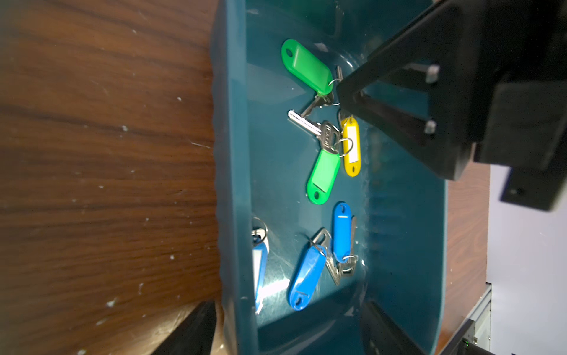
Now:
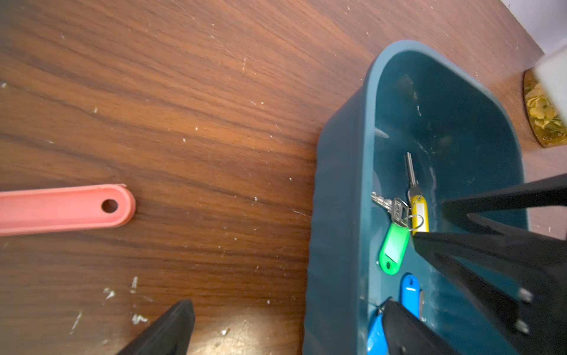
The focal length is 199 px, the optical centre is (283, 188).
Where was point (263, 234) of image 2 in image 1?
[148, 176]
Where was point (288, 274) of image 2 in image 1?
[195, 220]
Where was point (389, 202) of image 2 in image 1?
[318, 126]
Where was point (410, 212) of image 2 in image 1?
[341, 136]
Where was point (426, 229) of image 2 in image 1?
[358, 154]
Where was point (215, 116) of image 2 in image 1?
out of view
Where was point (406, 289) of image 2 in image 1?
[338, 218]
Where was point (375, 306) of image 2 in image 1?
[306, 238]
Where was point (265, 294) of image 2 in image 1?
[165, 249]
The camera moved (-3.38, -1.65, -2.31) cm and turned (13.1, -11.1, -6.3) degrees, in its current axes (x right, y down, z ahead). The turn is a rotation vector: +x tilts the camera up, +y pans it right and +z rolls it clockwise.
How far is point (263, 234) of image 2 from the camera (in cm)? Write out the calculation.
Same point in image 1: (148, 176)
Lens distortion: small
With the camera's turn undone = (148, 176) rotated by (-13.1, 11.1, 6.3) degrees = (197, 209)
Disparity in x = 197 - 263 = -66 px
Pixels from centre = 197 - 283 = -86 px
Depth = (focal length · move right - pixels from centre · move ahead) / disparity = (199 · (-3.38) - (-86) · (-2.31)) / (-66) = (-672.62 - 198.66) / (-66) = -871.28 / (-66) = 13.2 cm
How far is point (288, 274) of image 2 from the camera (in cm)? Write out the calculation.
Same point in image 1: (195, 220)
Lens distortion: small, but non-square pixels can throw off triangulation
Estimated depth ≈ 13.6 cm
